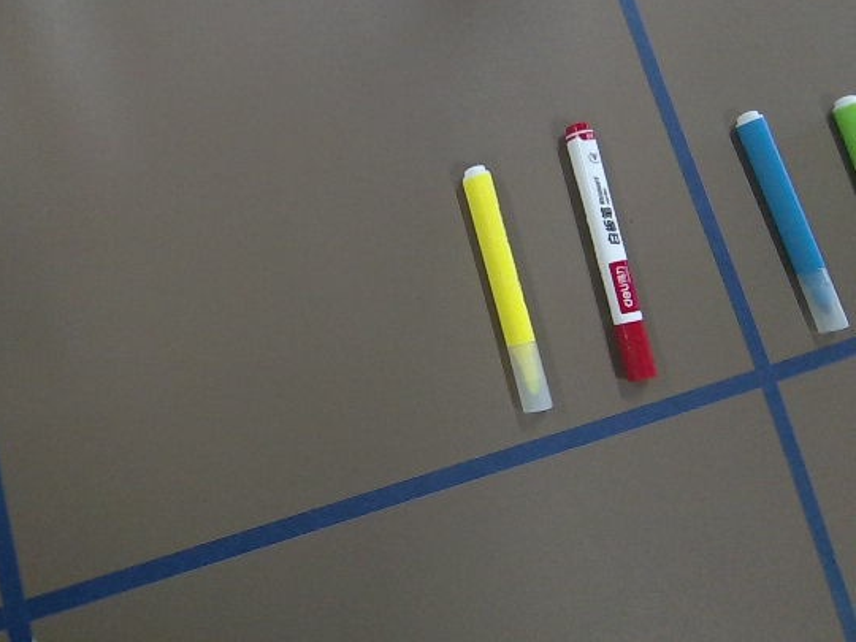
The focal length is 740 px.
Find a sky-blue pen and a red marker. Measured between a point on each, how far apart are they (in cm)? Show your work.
Sky-blue pen: pixel (791, 217), depth ≈ 41.9 cm
Red marker: pixel (611, 251), depth ≈ 39.6 cm
Gap across the image ≈ 11.3 cm
Depth gap = 41.9 - 39.6 = 2.3 cm
Distance = √(gap across the image² + depth gap²) = √(11.3² + 2.3²) = 11.5 cm
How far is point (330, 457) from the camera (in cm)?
36.9
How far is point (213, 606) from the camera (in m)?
0.348
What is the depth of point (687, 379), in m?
0.404
